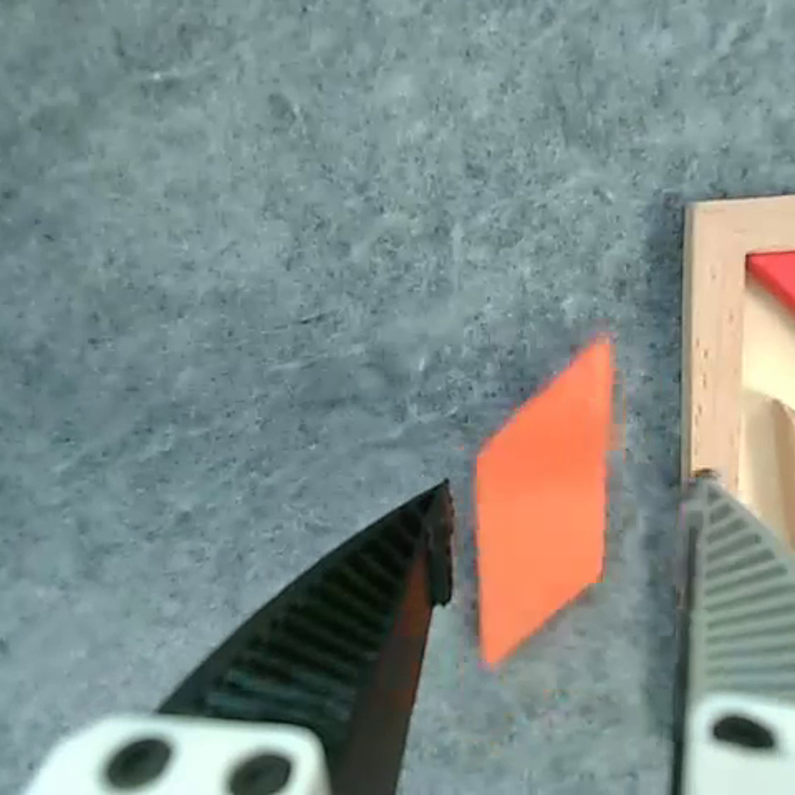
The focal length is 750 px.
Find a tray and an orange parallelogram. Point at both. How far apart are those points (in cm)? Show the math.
Tray: pixel (713, 350), depth ≈ 13.9 cm
Orange parallelogram: pixel (540, 515), depth ≈ 15.4 cm
Gap in the image plane ≈ 4.5 cm
Depth gap = 15.4 − 13.9 = 1.5 cm
Distance = √(gap in the image plane² + depth gap²) = √(4.5² + 1.5²) = 4.7 cm
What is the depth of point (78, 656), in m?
0.174
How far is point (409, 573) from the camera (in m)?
0.109
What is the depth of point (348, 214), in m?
0.144
